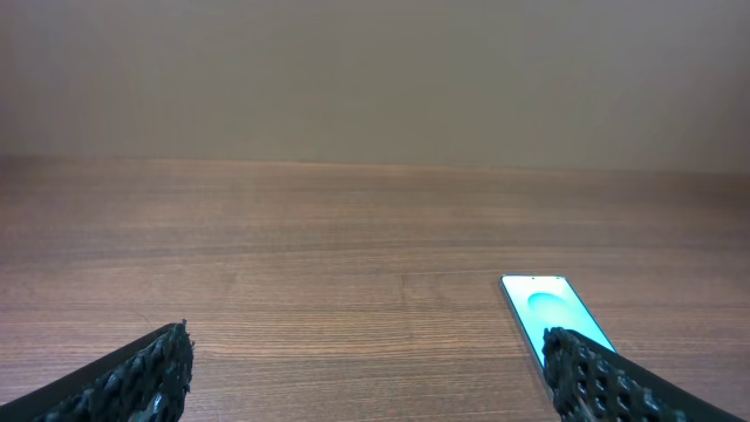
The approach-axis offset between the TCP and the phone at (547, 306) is 0.208 meters.
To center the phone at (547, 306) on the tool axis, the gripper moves 0.161 meters right and 0.163 meters down.
